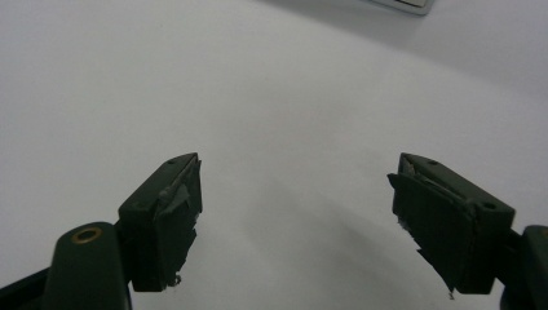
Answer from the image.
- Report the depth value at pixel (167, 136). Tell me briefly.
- Roughly 0.154 m from the viewpoint.
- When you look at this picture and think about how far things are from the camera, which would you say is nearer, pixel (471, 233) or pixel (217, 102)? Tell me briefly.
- Pixel (471, 233) is in front.
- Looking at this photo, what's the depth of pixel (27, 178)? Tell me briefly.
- Around 0.143 m.
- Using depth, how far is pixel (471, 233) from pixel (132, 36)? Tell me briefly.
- They're about 0.222 m apart.
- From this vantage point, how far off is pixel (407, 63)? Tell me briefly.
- About 0.177 m from the camera.
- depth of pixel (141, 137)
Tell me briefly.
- I'd say 0.154 m.
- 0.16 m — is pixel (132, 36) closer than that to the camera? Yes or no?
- No
